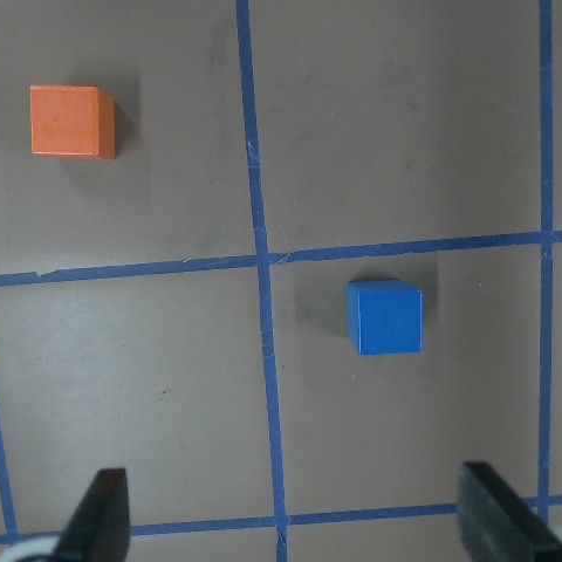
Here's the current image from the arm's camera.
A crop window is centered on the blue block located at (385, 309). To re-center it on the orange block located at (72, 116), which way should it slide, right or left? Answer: left
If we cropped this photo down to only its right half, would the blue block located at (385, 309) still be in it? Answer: yes
